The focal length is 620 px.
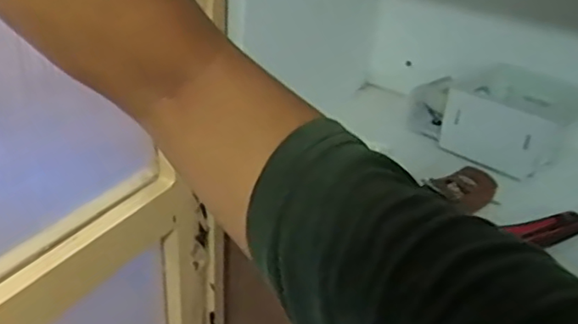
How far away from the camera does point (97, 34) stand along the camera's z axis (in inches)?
11.51

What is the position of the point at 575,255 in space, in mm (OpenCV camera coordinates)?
(279, 92, 606)

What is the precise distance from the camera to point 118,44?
297mm

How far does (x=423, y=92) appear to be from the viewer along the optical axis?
789 millimetres

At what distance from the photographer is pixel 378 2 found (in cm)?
80.2

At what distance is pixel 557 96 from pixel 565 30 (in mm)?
91

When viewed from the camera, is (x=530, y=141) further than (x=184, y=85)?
Yes

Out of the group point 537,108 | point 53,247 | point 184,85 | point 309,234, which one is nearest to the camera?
point 309,234

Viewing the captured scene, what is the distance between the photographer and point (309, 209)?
0.279 metres

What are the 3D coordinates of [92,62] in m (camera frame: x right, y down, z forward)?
(-0.099, -0.050, 0.309)

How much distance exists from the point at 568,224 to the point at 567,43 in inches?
8.44

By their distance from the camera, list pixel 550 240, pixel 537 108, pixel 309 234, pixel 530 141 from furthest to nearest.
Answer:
1. pixel 537 108
2. pixel 530 141
3. pixel 550 240
4. pixel 309 234

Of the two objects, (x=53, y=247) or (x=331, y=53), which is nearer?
(x=53, y=247)

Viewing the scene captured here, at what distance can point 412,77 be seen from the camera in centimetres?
87.6

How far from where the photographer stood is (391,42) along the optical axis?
33.62 inches

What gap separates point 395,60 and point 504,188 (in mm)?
257

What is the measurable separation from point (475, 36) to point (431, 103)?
0.101 m

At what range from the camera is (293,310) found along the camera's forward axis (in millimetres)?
294

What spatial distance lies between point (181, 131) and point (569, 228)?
44.9cm

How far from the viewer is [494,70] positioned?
2.509 feet

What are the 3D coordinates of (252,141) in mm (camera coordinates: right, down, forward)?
(-18, -10, 307)

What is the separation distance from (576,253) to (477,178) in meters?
0.119

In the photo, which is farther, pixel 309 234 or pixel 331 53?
pixel 331 53
